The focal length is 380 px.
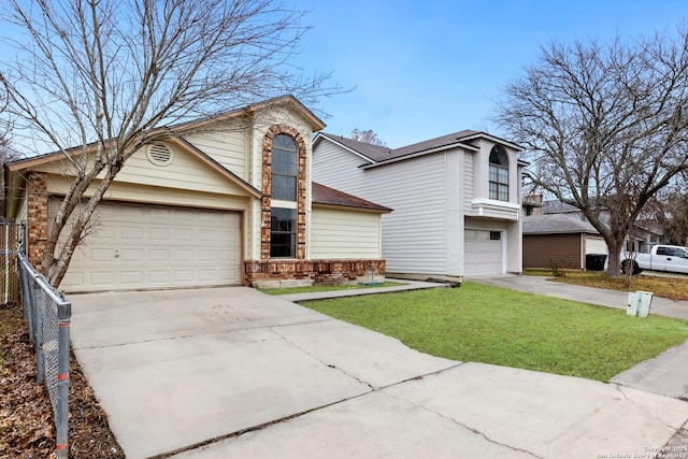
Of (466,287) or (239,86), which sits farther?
(466,287)

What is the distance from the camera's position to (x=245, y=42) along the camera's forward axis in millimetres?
6617

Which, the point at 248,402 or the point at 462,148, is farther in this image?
the point at 462,148

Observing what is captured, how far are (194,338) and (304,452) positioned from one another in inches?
135

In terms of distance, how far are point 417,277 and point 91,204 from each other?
12097mm

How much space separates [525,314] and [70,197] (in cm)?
914

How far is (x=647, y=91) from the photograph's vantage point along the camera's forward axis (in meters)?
14.4

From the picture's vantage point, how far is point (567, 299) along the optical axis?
1135 centimetres

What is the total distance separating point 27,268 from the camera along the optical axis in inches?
189

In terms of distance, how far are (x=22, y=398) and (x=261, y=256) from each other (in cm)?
724

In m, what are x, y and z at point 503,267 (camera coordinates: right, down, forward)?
(7.38, 1.74, 17.62)

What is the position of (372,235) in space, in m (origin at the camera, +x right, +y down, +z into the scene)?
(1.04, 0.24, 13.95)

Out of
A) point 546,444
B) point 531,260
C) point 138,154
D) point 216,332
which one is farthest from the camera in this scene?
point 531,260

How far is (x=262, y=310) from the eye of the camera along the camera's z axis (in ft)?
25.8

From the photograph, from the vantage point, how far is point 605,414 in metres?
3.68

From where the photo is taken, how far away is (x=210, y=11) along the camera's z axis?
20.7ft

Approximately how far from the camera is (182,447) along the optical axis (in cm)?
295

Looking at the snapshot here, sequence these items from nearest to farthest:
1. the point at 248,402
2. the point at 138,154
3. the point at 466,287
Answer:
the point at 248,402 → the point at 138,154 → the point at 466,287

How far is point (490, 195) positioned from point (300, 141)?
8.23 metres

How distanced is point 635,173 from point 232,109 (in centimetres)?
1532

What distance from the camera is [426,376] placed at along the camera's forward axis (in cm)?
461

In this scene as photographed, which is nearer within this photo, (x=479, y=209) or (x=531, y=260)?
(x=479, y=209)

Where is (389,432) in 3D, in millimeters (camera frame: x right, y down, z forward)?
(389, 1731, 3246)
